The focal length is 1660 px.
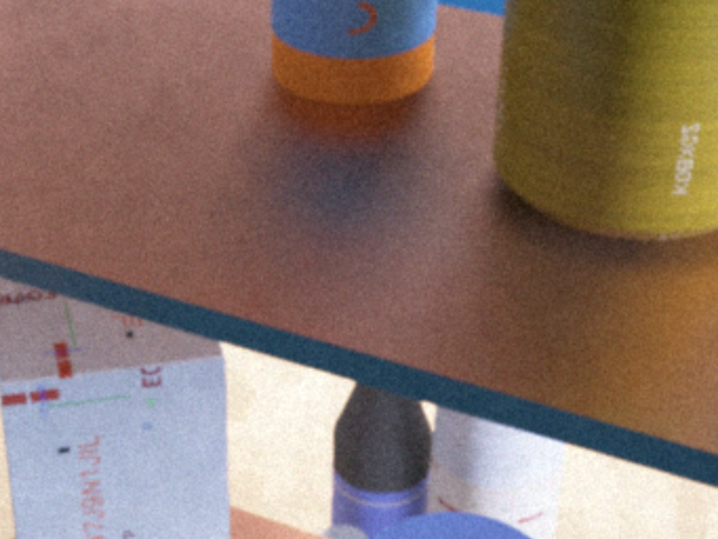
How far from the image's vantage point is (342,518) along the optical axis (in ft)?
3.31

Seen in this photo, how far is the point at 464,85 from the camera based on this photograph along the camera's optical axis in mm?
522

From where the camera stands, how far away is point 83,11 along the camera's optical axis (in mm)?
564

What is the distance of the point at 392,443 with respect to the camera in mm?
971

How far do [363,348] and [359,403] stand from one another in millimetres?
575

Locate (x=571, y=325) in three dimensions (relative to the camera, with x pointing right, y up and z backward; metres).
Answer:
(0.052, -0.014, -0.411)

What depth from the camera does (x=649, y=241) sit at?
0.45 m

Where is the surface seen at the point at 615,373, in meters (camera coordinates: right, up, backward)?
(0.060, -0.025, -0.395)

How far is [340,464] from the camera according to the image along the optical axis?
991mm

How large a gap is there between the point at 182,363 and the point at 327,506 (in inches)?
26.30

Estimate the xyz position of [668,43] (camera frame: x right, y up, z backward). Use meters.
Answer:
(0.074, 0.055, -0.410)

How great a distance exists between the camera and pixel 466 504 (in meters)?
0.95

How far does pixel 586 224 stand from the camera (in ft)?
1.45

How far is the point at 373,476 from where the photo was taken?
0.98 meters
